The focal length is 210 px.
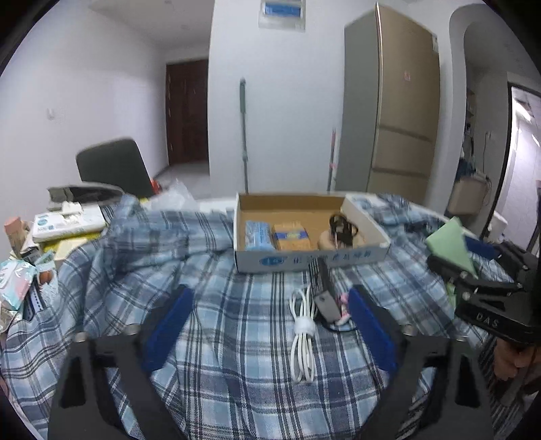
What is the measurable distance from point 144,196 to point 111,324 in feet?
2.729

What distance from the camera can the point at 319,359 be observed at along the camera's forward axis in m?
0.172

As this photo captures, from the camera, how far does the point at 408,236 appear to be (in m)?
0.379

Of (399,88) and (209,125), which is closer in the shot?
(399,88)

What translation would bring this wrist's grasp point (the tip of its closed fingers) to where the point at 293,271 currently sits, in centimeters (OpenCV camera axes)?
(3.4, 2.6, 15.9)

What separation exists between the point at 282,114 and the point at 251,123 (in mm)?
217

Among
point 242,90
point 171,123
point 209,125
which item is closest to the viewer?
point 242,90

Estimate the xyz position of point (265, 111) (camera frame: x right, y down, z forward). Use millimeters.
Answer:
(-29, -782, 1237)

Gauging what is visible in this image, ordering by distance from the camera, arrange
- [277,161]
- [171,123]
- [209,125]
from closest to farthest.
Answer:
[209,125] < [277,161] < [171,123]

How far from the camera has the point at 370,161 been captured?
1.040 metres

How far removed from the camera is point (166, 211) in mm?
316

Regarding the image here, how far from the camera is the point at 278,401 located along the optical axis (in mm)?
135

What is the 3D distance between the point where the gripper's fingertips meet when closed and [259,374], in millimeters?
106

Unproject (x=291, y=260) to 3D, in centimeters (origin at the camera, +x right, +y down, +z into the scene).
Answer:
(2.8, 4.2, 27.4)

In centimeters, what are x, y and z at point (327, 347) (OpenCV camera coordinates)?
(5.9, 12.3, 18.5)

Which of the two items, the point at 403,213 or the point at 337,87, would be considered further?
the point at 337,87

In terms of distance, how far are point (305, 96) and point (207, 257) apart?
4.449 ft

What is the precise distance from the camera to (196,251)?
0.953 ft

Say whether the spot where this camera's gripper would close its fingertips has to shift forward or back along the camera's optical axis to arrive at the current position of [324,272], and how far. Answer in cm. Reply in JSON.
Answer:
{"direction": "forward", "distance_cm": 8.8}

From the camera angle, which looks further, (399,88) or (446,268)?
(399,88)

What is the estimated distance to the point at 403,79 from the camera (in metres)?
0.743

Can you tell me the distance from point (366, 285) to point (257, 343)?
0.171 m

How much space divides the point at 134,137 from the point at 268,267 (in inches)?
118.07

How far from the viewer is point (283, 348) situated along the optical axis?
0.610ft

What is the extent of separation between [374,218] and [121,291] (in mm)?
491

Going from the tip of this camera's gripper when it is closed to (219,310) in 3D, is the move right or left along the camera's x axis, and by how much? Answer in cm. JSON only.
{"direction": "left", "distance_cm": 5.5}

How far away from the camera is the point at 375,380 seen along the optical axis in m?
0.143
